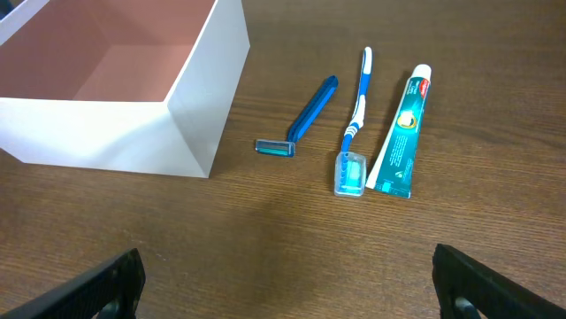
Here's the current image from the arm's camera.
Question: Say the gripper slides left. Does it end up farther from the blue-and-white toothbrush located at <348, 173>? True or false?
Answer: true

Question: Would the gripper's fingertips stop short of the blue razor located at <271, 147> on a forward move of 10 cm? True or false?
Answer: true

